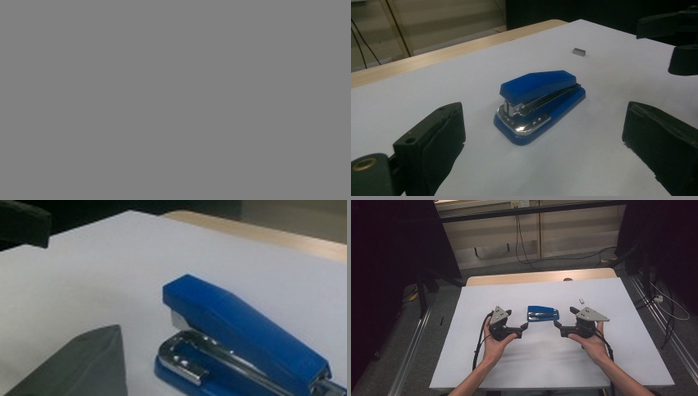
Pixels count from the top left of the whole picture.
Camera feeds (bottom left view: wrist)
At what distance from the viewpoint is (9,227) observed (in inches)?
9.59

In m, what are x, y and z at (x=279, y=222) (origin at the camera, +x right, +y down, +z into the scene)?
(0.472, -0.337, 1.564)

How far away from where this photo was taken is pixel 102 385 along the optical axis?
84 millimetres

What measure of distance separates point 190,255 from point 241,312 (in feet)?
0.74

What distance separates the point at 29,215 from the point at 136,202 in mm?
823

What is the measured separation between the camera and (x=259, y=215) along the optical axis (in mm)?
1621

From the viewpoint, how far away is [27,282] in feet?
1.36

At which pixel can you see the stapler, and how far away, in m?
(256, 363), 0.191 m

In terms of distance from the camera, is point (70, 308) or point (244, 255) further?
point (244, 255)

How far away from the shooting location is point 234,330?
0.20m

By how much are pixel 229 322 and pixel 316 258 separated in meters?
0.22

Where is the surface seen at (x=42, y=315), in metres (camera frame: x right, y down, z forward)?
(-0.112, 0.016, 0.344)

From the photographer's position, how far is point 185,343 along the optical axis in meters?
0.24

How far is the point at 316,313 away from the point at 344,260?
0.17 metres

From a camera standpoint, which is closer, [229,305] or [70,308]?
[229,305]

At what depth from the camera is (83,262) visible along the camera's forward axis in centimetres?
44.4

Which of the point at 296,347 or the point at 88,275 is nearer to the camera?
the point at 296,347

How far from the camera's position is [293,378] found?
0.575 ft
